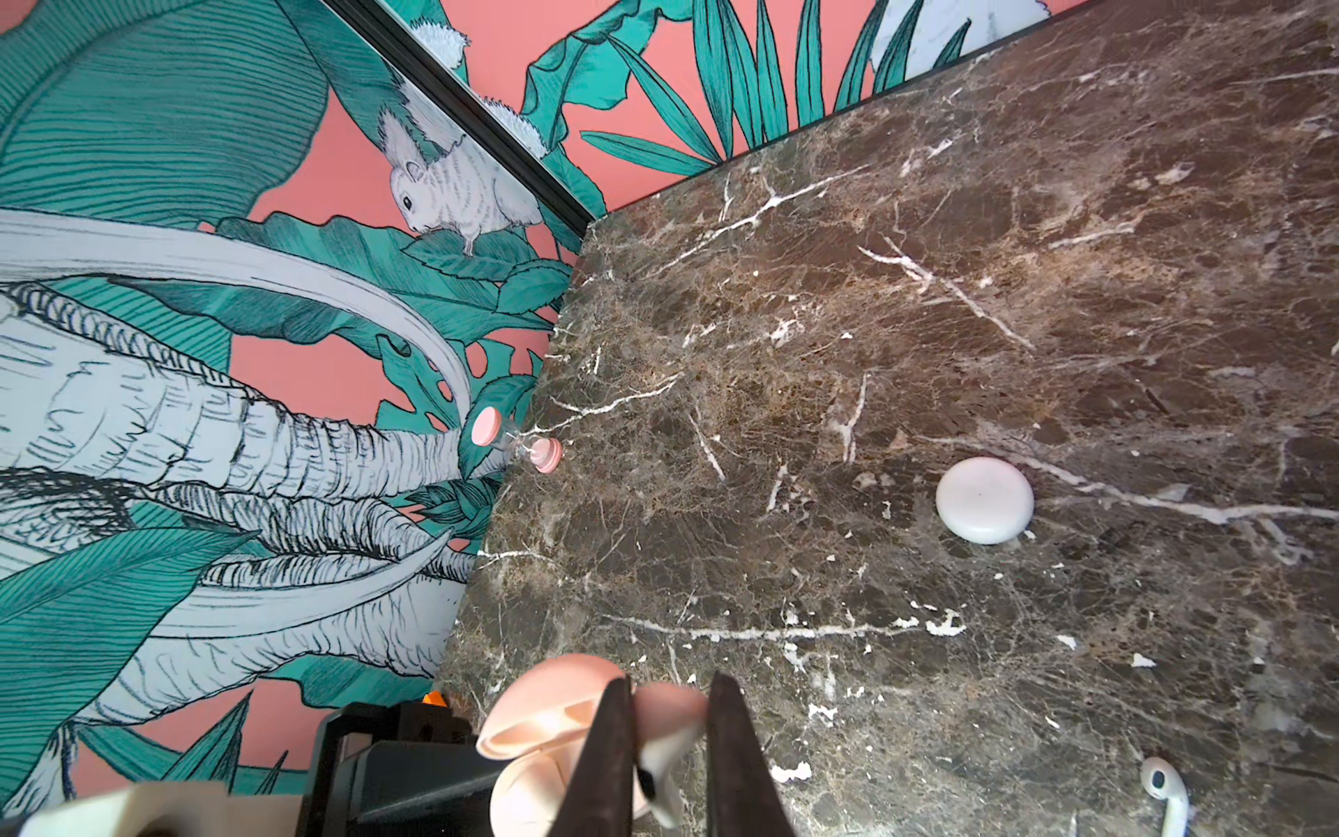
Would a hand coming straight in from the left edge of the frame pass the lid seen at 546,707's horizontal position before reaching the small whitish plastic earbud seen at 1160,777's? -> yes
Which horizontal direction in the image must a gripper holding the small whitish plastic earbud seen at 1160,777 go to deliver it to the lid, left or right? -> left
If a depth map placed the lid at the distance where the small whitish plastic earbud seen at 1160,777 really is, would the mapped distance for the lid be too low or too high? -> too high
